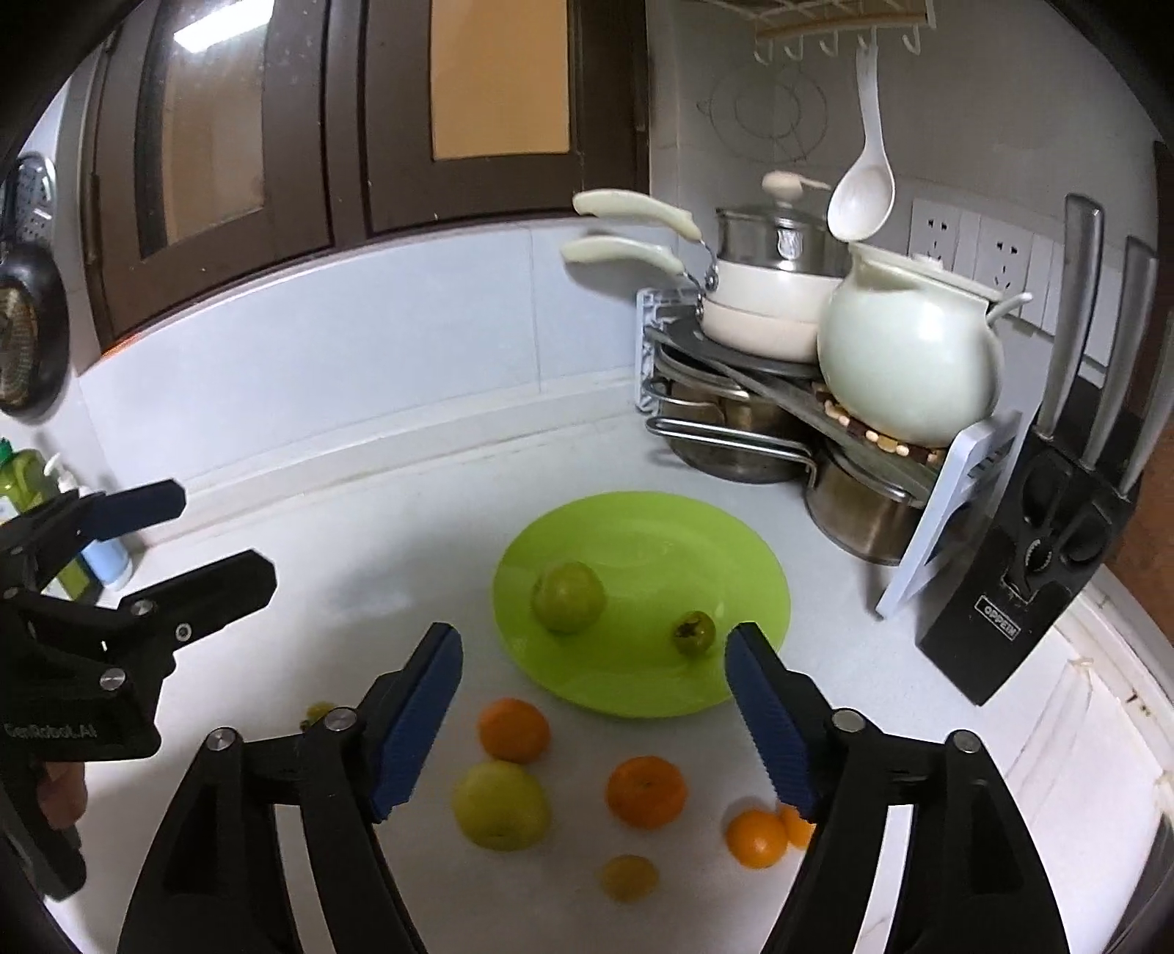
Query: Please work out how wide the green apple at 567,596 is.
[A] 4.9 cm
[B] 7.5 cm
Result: A
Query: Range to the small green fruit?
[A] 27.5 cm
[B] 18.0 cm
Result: A
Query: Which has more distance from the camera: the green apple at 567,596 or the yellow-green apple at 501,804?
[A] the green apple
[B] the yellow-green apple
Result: A
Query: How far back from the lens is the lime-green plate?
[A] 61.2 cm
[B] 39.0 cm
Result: B
